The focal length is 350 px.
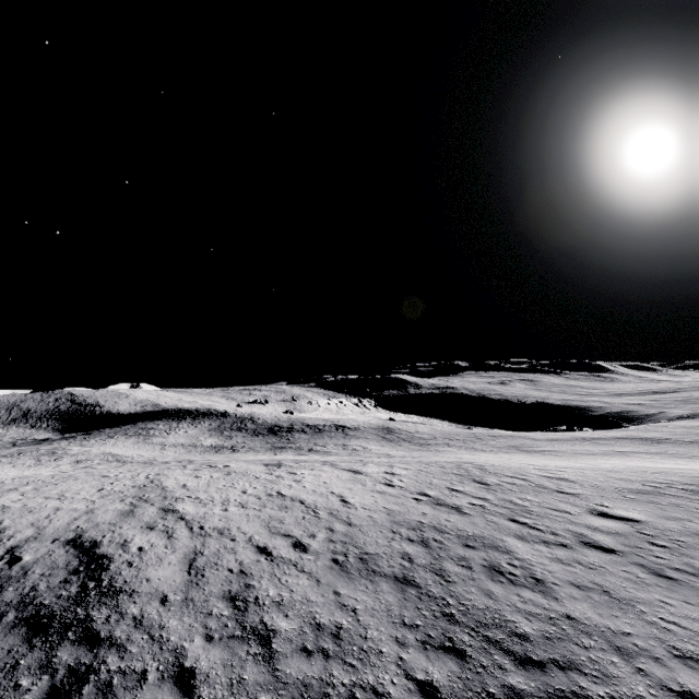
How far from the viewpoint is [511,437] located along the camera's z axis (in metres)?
55.8

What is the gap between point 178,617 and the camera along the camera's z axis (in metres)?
7.40

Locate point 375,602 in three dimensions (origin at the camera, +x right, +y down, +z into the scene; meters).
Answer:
(0.58, 5.70, 7.88)

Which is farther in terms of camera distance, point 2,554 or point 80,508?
point 80,508

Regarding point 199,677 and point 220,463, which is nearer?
point 199,677

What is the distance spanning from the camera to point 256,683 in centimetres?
589

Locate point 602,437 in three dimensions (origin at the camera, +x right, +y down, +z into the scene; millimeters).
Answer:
(38207, 13286, 52812)

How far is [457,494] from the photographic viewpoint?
596 inches

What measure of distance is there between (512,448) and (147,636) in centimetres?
4699

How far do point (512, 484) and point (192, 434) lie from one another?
62.1 metres

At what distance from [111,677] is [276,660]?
9.12 feet

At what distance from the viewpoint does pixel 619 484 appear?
17.0 m

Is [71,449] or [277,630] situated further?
[71,449]

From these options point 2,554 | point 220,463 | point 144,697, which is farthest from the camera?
point 220,463

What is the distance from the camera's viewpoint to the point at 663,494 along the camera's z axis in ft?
50.2

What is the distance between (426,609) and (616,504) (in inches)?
431

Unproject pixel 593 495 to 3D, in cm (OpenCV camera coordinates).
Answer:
(1056, 631, 1512)

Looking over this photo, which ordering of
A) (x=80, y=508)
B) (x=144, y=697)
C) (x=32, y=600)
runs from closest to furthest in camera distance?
(x=144, y=697) < (x=32, y=600) < (x=80, y=508)

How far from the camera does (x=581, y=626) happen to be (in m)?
7.11

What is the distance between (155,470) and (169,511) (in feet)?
34.0

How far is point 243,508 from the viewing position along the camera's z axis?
13.2m

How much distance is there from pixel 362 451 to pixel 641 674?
41610mm

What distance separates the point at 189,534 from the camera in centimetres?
1100
